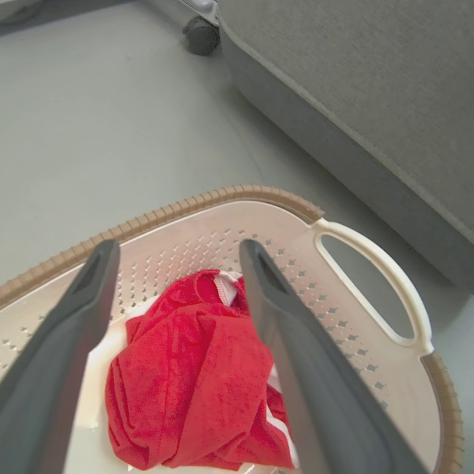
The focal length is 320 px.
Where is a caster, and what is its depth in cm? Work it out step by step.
Pixel: (201, 31)
Edges: (187, 23), (213, 49)
Size in the image = √((213 - 187)² + (49 - 23)²) = 37 px
Actual size ≈ 6.2 cm
Distance from the camera = focal length · actual size / size in the image = 320 · 6.2 / 37 = 53.6 cm
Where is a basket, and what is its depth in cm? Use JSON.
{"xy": [180, 241], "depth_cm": 26.2}
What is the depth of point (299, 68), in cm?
35.1
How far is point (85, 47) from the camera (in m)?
0.549
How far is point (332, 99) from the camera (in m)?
0.342
